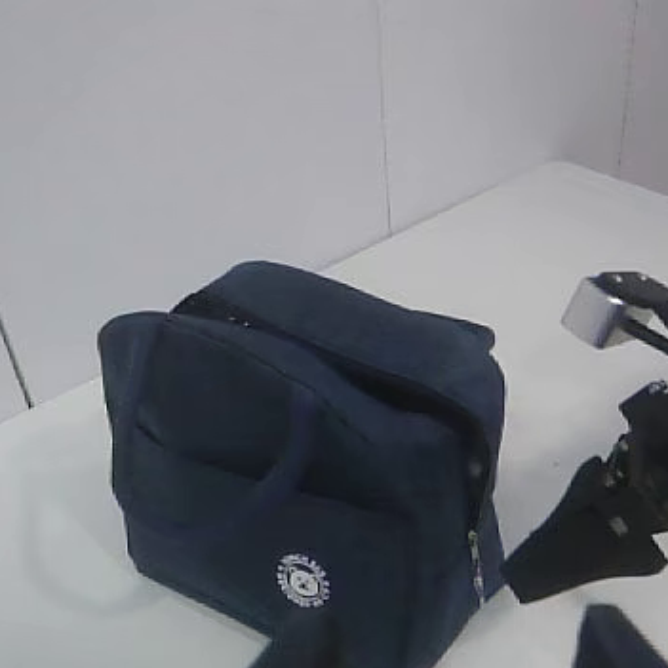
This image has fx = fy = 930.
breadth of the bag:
0.23 meters
